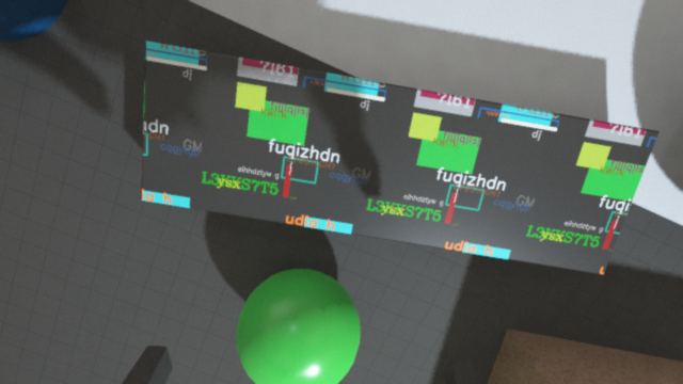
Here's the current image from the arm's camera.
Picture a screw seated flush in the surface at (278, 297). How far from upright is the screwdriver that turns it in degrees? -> 65°
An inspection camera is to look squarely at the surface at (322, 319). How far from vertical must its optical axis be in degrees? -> 50°
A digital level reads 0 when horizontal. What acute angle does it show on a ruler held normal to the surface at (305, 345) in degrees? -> 65°
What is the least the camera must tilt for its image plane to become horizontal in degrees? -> 15°
